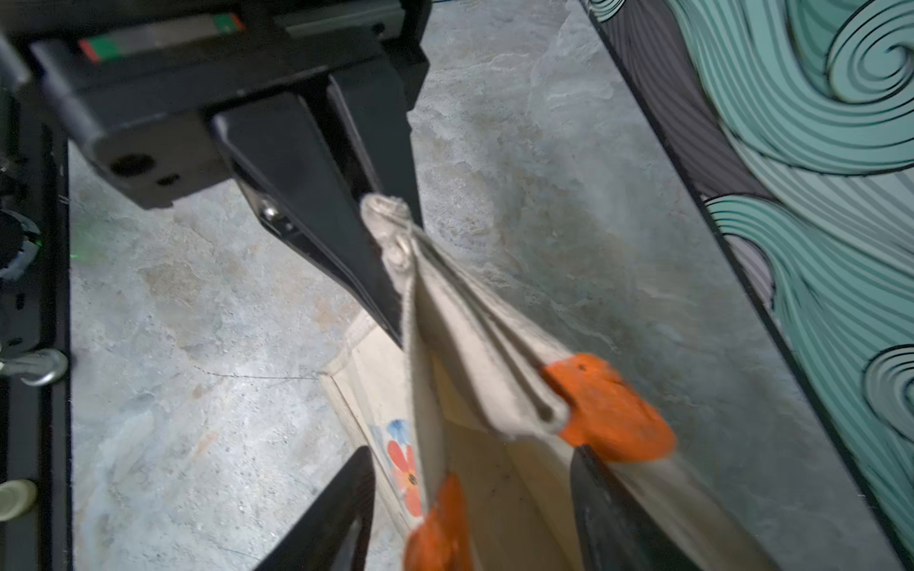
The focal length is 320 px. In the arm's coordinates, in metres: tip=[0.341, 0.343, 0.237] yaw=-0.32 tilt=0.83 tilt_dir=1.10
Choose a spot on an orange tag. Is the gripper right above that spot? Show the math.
Orange tag: pixel (614, 423)
Going straight down, the gripper lands at: (425, 426)
Gap right in the picture ≈ 0.036 m
Gap up in the picture ≈ 0.011 m
Picture right, in the arm's axes = (cos(yaw), sin(yaw)) = (cos(-0.32), sin(-0.32)) = (0.949, -0.315)
Picture up, in the arm's axes = (-sin(yaw), cos(yaw)) = (0.315, 0.949)
Move = gap right × picture right + gap up × picture up = 0.036 × (0.949, -0.315) + 0.011 × (0.315, 0.949) = (0.038, -0.001) m
Goal = tip + move = (0.341, 0.343) + (0.038, -0.001) = (0.379, 0.342) m
Length of the move = √(0.038² + (-0.001)²) = 0.038 m
Lined up (within 0.02 m)? 0.038 ≥ 0.02, so no
